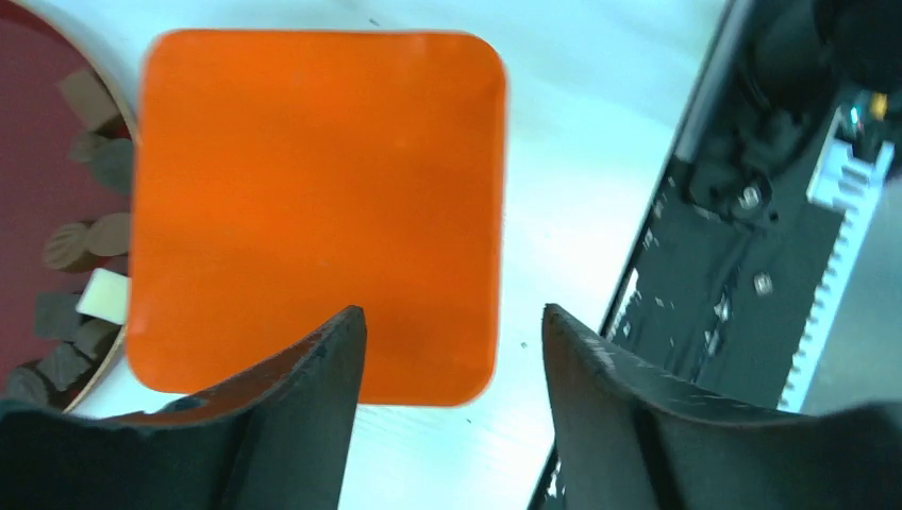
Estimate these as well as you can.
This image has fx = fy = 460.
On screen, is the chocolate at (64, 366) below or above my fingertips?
below
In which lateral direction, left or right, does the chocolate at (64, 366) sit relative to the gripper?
left
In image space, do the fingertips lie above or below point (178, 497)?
above
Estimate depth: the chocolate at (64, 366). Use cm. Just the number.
27.6
